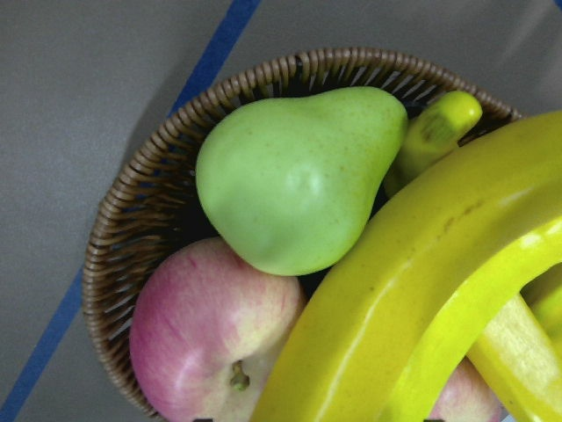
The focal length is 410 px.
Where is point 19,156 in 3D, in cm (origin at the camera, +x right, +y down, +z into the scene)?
(-11.7, -2.4, 18.1)

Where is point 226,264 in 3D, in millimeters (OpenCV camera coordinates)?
(-22, 22, 164)

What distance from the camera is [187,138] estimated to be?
0.549ft

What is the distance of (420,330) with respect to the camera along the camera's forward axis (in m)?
0.153

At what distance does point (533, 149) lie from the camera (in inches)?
5.61

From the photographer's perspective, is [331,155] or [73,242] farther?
[73,242]

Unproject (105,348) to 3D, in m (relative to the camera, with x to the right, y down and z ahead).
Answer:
(-0.081, 0.064, 0.187)

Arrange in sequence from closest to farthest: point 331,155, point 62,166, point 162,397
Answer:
point 331,155 < point 162,397 < point 62,166

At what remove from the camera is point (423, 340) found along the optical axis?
157mm

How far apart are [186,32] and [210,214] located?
8.3 cm

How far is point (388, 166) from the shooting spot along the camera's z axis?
0.543ft

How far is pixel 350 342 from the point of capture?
0.144m

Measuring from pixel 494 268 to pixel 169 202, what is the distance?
0.141 metres

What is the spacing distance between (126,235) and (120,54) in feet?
0.255

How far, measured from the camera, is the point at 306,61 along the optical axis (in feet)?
0.511

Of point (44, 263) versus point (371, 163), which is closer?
point (371, 163)

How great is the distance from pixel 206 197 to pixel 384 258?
0.069 metres

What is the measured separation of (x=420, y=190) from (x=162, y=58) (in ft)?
0.402

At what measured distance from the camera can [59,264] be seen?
208 millimetres

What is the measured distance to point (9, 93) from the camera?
6.65 inches

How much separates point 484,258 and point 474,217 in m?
0.017

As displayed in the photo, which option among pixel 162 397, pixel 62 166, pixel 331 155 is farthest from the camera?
pixel 62 166

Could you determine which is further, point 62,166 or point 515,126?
point 62,166
